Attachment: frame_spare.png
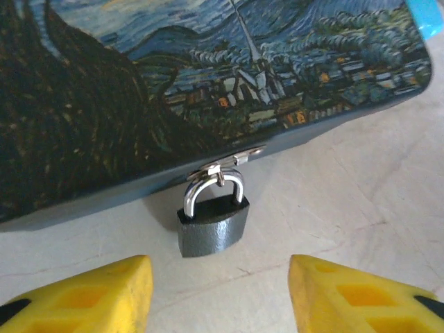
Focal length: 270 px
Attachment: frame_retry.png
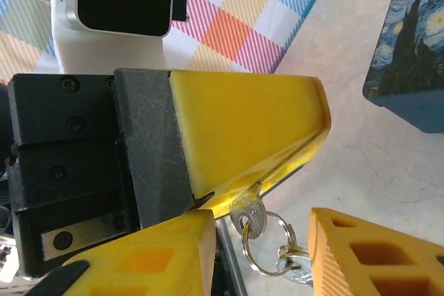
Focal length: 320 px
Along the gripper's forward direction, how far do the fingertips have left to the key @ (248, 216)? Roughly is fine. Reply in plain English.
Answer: Measured along the approach axis, the fingertips are short of the key @ (248, 216) by 0.01 meters.
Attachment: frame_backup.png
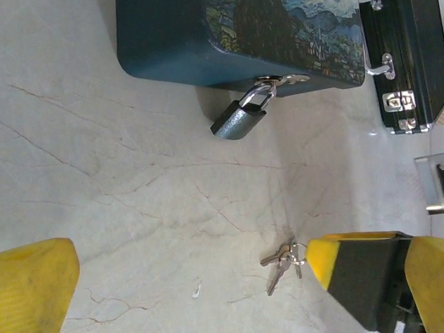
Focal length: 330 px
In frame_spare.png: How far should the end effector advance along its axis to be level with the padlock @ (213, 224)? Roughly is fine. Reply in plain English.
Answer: Ignoring sideways offset, the padlock @ (213, 224) is ahead of the fingertips along the gripper's pointing direction by 0.02 meters.
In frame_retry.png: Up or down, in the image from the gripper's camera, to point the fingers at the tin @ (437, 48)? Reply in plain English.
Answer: To be aimed dead at the tin @ (437, 48), I should move in my camera view up.
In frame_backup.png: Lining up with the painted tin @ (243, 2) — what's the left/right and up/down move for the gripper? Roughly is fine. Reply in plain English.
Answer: The gripper is lined up with the painted tin @ (243, 2) once it moves 0.00 meters to the right and 0.06 meters up.
